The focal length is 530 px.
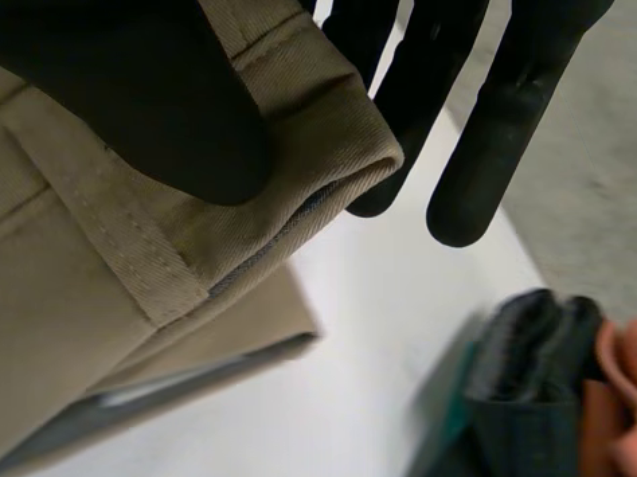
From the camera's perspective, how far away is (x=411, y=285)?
41.3cm

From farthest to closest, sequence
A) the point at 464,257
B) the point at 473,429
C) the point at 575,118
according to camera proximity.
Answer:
1. the point at 575,118
2. the point at 464,257
3. the point at 473,429

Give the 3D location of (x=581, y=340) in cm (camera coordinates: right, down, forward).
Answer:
(17.9, 7.0, 36.8)

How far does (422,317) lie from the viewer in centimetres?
40.5

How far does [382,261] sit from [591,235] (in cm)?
38.1

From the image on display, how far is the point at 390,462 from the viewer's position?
30.9cm

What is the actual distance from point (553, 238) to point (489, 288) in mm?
190

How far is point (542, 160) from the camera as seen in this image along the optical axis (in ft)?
2.13

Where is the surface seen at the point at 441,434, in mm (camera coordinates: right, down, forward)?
(81, 130, 357)

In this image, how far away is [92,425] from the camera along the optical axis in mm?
192

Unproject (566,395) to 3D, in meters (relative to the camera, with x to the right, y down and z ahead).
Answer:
(0.129, 0.082, 0.280)

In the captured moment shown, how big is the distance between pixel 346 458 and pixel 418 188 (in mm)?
283

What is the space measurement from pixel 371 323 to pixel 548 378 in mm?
110

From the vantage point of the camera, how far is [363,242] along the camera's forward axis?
0.39 metres

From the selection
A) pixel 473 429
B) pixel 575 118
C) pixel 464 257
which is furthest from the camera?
pixel 575 118

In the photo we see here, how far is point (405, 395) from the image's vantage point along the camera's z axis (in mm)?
346

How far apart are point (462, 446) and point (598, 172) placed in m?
0.45

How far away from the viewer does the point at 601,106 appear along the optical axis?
60.3 centimetres

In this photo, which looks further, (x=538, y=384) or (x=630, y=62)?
(x=630, y=62)

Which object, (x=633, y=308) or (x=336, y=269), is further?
(x=633, y=308)

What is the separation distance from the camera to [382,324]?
360 millimetres

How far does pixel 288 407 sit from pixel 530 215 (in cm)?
51.0
